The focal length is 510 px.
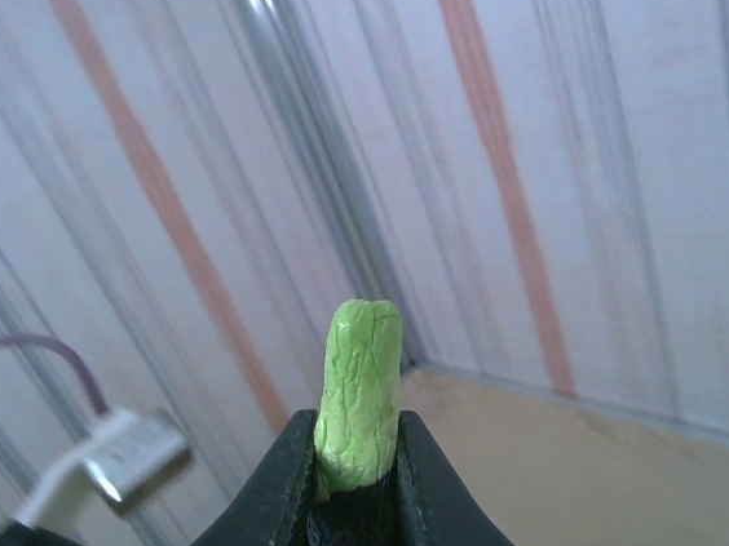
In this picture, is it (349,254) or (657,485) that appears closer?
(657,485)

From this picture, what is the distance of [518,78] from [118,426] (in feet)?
1.614

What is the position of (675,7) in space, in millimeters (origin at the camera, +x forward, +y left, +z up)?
(410, -249, 214)

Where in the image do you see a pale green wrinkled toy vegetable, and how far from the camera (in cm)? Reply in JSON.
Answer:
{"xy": [361, 372], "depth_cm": 8.3}

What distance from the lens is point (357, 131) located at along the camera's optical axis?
2.437 feet

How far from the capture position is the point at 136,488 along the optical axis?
219 mm

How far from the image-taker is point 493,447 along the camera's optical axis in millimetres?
639

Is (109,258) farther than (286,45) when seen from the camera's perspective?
No

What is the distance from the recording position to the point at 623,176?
0.505 metres

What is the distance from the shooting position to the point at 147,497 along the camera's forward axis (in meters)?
0.230

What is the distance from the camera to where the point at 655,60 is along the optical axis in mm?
436

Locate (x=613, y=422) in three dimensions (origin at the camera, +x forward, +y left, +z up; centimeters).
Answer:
(60.7, -29.3, -17.7)

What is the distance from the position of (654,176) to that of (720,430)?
0.292 metres

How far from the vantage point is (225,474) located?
28.59 inches

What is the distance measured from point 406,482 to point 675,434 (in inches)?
23.81

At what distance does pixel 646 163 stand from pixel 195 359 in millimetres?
586

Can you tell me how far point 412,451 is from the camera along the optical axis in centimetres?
8.0

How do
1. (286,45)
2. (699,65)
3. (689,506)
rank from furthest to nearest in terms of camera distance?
(286,45) → (689,506) → (699,65)
